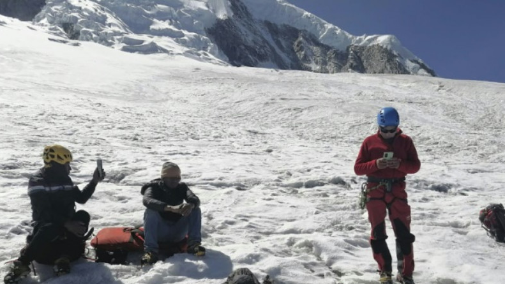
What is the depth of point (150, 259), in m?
5.443
